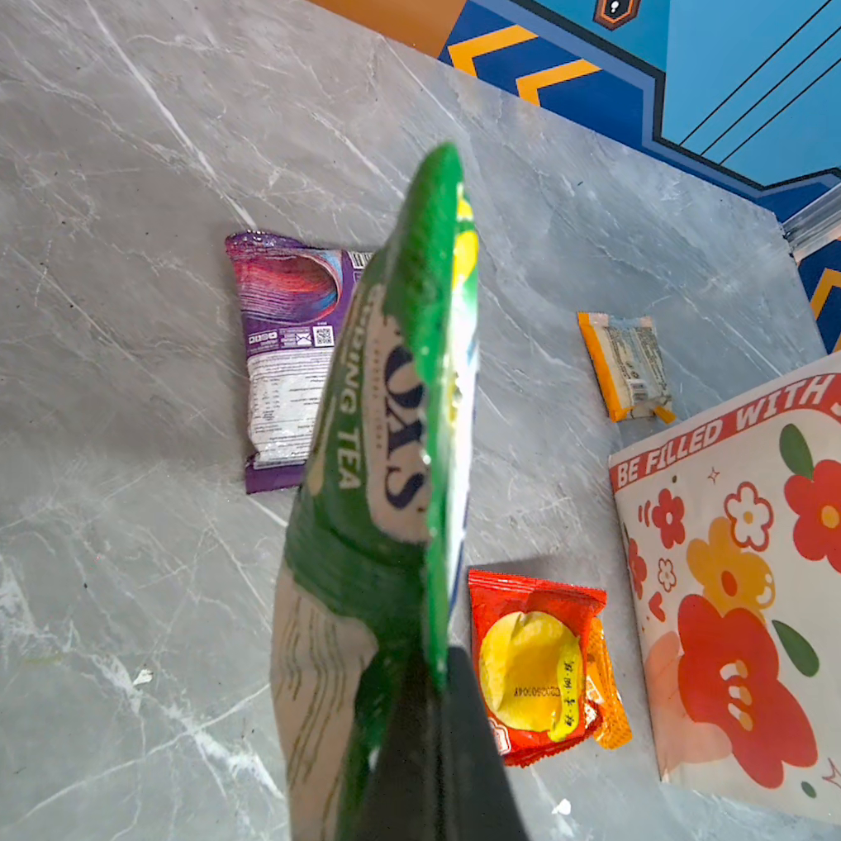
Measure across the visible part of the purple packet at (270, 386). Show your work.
Physical span ≈ 15.1 cm
Opposite edges: (250, 492), (299, 241)
Apparent span = √((299 − 250)² + (492 − 241)²) = 256 px
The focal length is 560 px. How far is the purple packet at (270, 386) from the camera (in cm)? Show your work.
Depth = focal length × physical span ÷ apparent span = 560 × 15.1 ÷ 256 = 33.0 cm
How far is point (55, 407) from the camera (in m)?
0.29
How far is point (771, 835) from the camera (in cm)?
38.8
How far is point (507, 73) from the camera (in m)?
0.60
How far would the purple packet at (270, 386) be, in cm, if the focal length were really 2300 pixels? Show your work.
Depth = focal length × physical span ÷ apparent span = 2300 × 15.1 ÷ 256 = 135.7 cm
